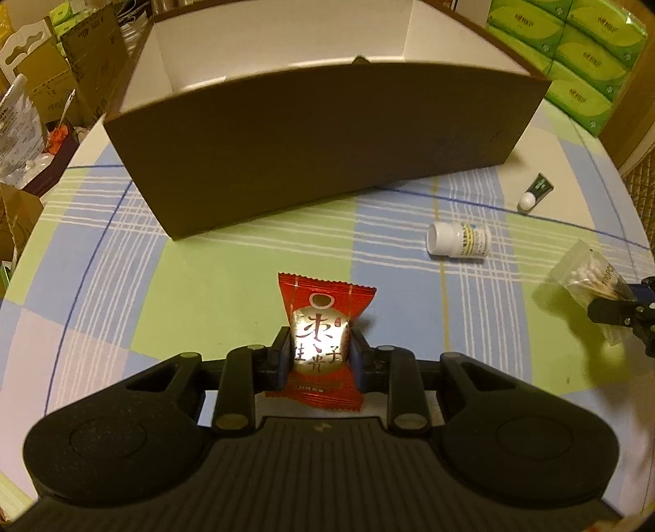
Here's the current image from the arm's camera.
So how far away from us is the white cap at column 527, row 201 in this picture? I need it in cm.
23.9cm
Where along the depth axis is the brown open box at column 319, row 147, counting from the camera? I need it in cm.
18.9cm
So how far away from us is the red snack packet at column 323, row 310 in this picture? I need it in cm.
14.3cm
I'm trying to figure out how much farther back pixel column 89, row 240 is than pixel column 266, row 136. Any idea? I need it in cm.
5.0cm
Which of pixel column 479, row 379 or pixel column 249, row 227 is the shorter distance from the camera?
pixel column 479, row 379
